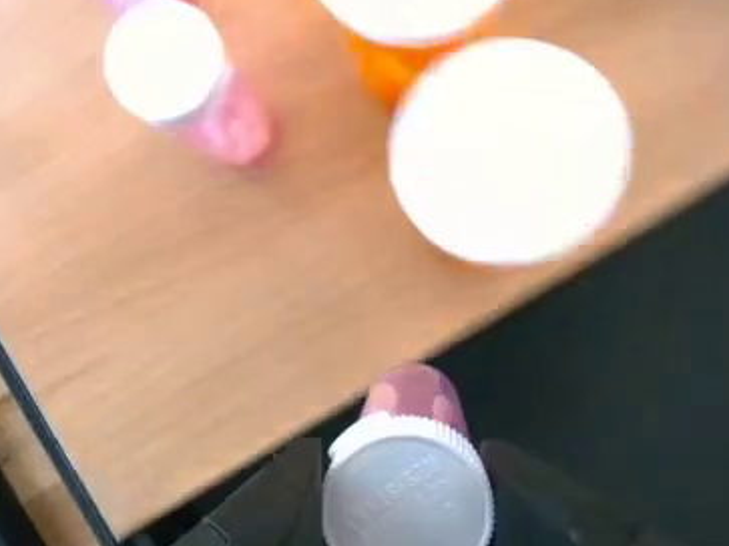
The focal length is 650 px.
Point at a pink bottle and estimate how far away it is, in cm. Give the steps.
Position in the image: (173, 81)
Endpoints: (140, 115), (227, 62)
Apparent size = sqrt((227 - 140)**2 + (115 - 62)**2) = 102 px
True size ~ 2.3 cm
Depth = focal length * true size / apparent size = 650 * 2.3 / 102 = 14.7 cm
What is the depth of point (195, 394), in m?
0.214
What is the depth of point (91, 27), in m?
0.211
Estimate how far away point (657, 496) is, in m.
0.243
